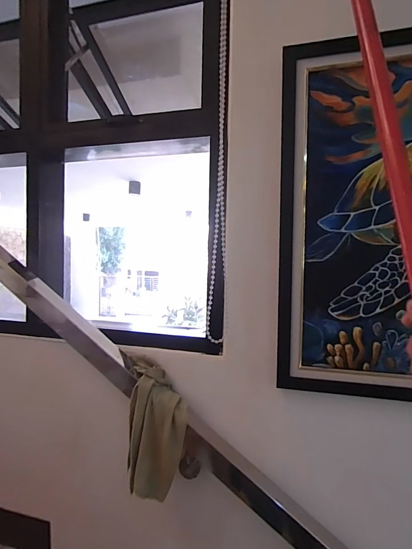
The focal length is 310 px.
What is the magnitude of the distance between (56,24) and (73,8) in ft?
0.328

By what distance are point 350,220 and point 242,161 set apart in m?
0.263

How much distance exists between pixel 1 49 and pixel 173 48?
0.640m

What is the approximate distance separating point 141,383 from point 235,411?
22.5 cm

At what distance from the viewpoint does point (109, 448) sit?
1.198 metres

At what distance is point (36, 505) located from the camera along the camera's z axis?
1064mm

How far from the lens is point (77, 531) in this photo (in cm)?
104.2

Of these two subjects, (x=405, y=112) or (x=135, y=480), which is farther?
(x=135, y=480)

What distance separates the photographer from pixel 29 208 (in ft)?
2.875

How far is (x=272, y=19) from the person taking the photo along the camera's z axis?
0.643 metres

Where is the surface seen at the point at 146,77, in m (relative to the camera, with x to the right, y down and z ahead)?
(-0.224, -0.740, 1.164)

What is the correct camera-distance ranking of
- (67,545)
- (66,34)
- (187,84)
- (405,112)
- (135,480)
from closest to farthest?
1. (405,112)
2. (135,480)
3. (66,34)
4. (67,545)
5. (187,84)

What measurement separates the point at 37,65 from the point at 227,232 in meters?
0.693

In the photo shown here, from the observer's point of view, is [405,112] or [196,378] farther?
[196,378]

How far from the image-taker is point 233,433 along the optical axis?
698 millimetres

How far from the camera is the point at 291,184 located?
632 millimetres

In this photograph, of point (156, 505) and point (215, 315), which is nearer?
point (215, 315)

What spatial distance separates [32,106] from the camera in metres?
0.840

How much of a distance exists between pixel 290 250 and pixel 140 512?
3.424 ft

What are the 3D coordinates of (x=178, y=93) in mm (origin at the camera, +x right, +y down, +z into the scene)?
(-112, -731, 1255)

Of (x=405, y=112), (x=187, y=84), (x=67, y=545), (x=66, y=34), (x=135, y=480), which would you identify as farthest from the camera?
(x=187, y=84)

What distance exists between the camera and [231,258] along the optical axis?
743 mm

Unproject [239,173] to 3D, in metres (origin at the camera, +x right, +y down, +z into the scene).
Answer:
(0.077, -0.226, 0.696)
